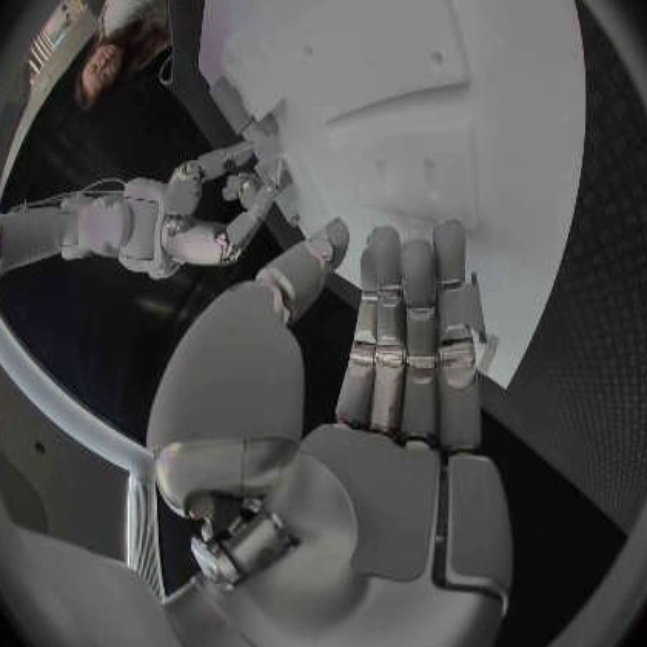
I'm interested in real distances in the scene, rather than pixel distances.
the spot at pixel (362,113) to the spot at pixel (499,168) straight line - 0.085 meters.
sensor-to-spot at pixel (355,103) distance - 0.096 meters.
depth separation the spot at pixel (362,113) to the spot at pixel (259,125) - 0.099 meters.
the spot at pixel (490,230) observed depth - 0.095 meters.
